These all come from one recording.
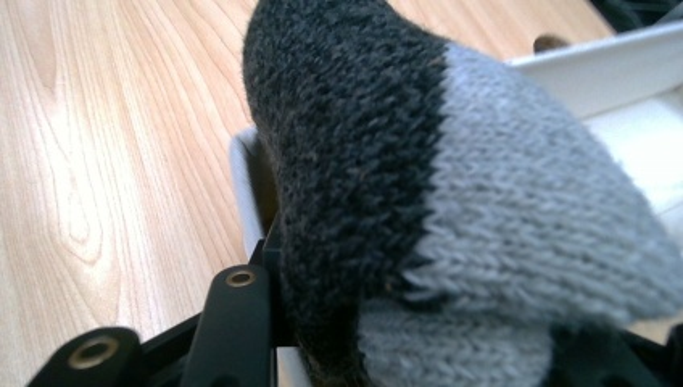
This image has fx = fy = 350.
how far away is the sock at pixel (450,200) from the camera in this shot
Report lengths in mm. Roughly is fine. 55
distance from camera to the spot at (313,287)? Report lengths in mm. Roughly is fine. 67
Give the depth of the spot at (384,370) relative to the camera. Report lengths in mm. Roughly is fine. 61
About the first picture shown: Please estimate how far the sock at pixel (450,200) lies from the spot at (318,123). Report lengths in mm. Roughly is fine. 31
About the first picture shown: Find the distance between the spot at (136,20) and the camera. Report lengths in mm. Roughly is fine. 252
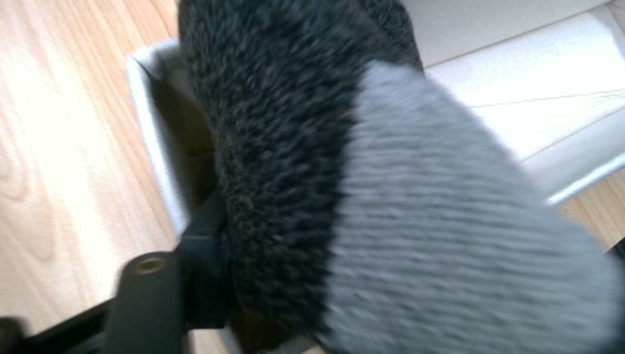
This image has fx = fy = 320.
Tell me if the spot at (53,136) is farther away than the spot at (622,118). No.
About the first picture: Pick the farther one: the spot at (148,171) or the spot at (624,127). spot at (624,127)
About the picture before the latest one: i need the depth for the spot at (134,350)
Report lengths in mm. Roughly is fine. 63
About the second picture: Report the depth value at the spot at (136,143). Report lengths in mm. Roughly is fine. 188
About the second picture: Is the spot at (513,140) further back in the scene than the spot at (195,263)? Yes.
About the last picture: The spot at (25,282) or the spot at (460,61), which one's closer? spot at (25,282)
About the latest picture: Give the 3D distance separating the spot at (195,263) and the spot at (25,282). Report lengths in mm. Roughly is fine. 151
